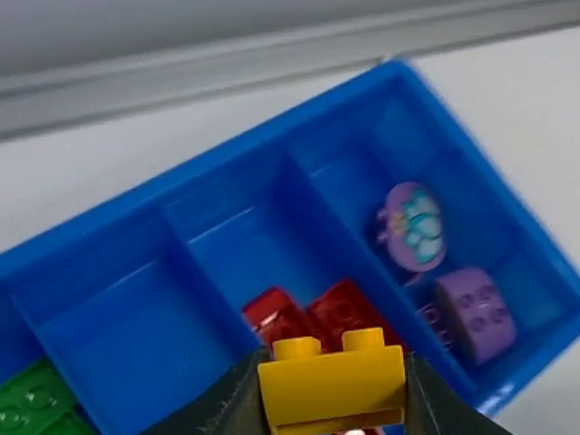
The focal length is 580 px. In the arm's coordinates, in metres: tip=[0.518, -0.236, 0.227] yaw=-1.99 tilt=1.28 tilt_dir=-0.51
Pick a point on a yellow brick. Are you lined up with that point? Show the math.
Yellow brick: pixel (315, 394)
Where the gripper would land if it went straight down: (338, 367)
Offset right in the picture ~ -0.009 m
Offset up in the picture ~ -0.012 m
Picture right, in the arm's axes = (cos(yaw), sin(yaw)) = (cos(-1.99), sin(-1.99)) = (-0.407, -0.913)
Picture up, in the arm's axes = (-sin(yaw), cos(yaw)) = (0.913, -0.407)
Move = offset right * picture right + offset up * picture up = -0.009 * (-0.407, -0.913) + (-0.012) * (0.913, -0.407) = (-0.007, 0.013) m
Target = tip + move = (0.518, -0.236) + (-0.007, 0.013) = (0.511, -0.223) m
Length of the move = sqrt((-0.007)**2 + 0.013**2) = 0.015 m
Lined up (within 0.02 m)? 0.015 < 0.02, so yes
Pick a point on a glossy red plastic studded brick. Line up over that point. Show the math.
Glossy red plastic studded brick: pixel (345, 309)
Where the gripper would land if it went straight down: (338, 367)
Offset right in the picture ~ 0.046 m
Offset up in the picture ~ 0.087 m
Picture right, in the arm's axes = (cos(yaw), sin(yaw)) = (cos(-1.99), sin(-1.99)) = (-0.407, -0.913)
Picture up, in the arm's axes = (-sin(yaw), cos(yaw)) = (0.913, -0.407)
Move = offset right * picture right + offset up * picture up = 0.046 * (-0.407, -0.913) + 0.087 * (0.913, -0.407) = (0.061, -0.077) m
Target = tip + move = (0.518, -0.236) + (0.061, -0.077) = (0.579, -0.313) m
Length of the move = sqrt(0.061**2 + (-0.077)**2) = 0.098 m
Lined up before moving (within 0.02 m)? 0.098 >= 0.02, so no
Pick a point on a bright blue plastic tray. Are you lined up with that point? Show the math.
Bright blue plastic tray: pixel (128, 294)
Where the gripper would land if it went straight down: (338, 367)
Offset right in the picture ~ -0.081 m
Offset up in the picture ~ 0.092 m
Picture right, in the arm's axes = (cos(yaw), sin(yaw)) = (cos(-1.99), sin(-1.99)) = (-0.407, -0.913)
Picture up, in the arm's axes = (-sin(yaw), cos(yaw)) = (0.913, -0.407)
Move = offset right * picture right + offset up * picture up = -0.081 * (-0.407, -0.913) + 0.092 * (0.913, -0.407) = (0.117, 0.037) m
Target = tip + move = (0.518, -0.236) + (0.117, 0.037) = (0.635, -0.199) m
Length of the move = sqrt(0.117**2 + 0.037**2) = 0.123 m
Lined up (within 0.02 m)? 0.123 >= 0.02, so no
